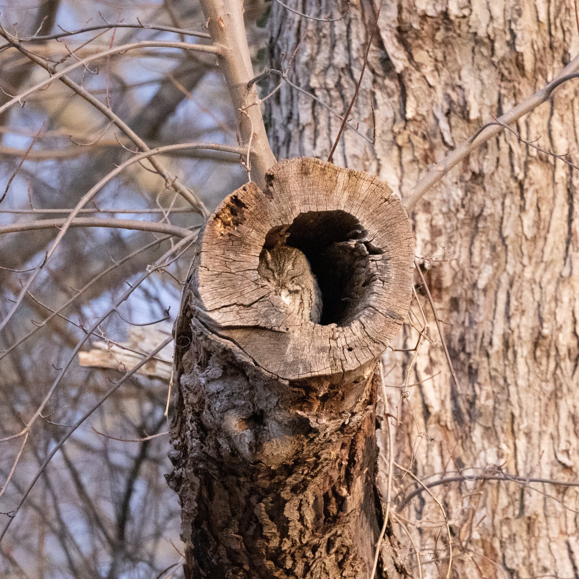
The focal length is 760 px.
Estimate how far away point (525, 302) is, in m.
1.576
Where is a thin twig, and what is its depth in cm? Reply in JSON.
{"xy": [437, 322], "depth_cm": 119.8}
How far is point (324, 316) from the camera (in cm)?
100.6
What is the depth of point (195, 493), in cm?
96.9
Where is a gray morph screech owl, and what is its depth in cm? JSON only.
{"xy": [292, 282], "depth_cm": 98.4}
